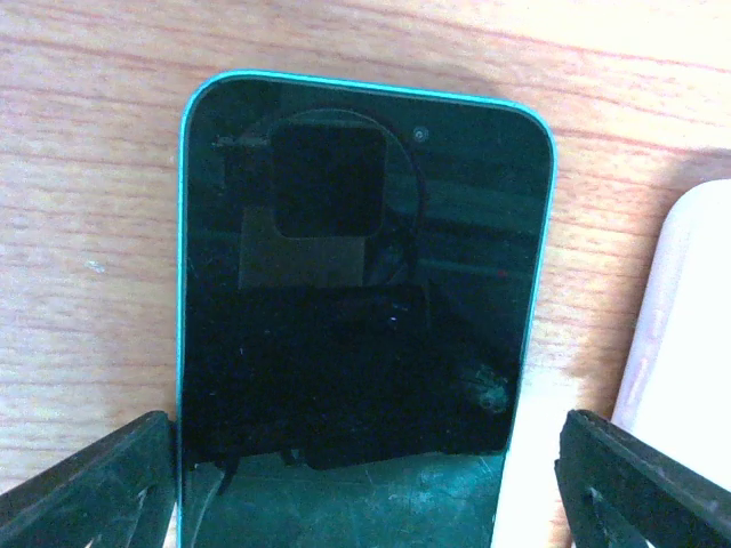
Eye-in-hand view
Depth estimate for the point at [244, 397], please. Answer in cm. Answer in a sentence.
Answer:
Along the camera's viewing axis, the point at [244, 397] is 9.2 cm out.
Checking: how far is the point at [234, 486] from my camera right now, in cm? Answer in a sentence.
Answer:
The point at [234, 486] appears at a camera distance of 9.6 cm.
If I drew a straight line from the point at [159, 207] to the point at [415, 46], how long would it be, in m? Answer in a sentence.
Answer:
Between the point at [159, 207] and the point at [415, 46], the distance is 0.061 m.
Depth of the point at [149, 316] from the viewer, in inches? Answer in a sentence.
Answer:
In camera coordinates, the point at [149, 316] has a depth of 3.6 in.
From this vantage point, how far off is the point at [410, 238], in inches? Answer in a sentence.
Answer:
Measured from the camera, the point at [410, 238] is 3.6 in away.
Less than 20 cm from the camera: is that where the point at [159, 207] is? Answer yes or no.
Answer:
yes
